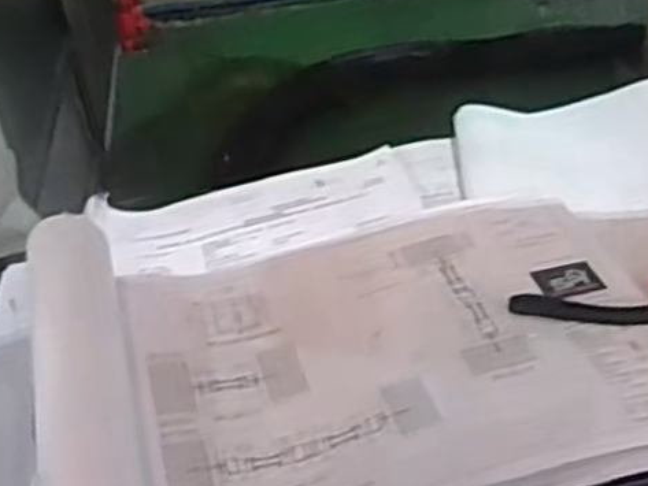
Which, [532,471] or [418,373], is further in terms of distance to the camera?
[418,373]

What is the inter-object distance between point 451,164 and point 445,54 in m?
2.163

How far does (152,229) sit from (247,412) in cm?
19.8

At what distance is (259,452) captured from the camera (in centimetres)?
46.8

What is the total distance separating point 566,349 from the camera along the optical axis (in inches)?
19.41

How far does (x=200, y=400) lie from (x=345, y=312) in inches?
3.77

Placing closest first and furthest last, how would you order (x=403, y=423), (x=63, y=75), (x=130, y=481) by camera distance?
1. (x=130, y=481)
2. (x=403, y=423)
3. (x=63, y=75)

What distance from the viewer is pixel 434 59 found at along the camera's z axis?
8.954ft

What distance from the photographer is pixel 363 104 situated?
2690mm

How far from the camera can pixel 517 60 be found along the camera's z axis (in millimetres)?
2757

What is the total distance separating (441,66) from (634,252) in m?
2.192

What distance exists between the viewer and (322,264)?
584 millimetres

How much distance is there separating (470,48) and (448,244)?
7.457 feet

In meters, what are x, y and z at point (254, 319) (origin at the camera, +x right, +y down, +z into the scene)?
(-0.038, 0.042, 0.553)

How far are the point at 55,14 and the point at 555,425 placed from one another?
7.310 ft

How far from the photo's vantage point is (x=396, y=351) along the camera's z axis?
1.682 ft

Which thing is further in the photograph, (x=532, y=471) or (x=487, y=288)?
(x=487, y=288)

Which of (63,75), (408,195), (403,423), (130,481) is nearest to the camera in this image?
(130,481)

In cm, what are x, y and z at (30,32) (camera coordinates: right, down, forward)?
(-66.4, -48.0, 226.0)

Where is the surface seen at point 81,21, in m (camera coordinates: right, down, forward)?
(-0.633, -0.581, 2.595)

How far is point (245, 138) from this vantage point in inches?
106.38

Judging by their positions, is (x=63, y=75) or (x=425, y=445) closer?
(x=425, y=445)

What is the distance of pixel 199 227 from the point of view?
2.122ft
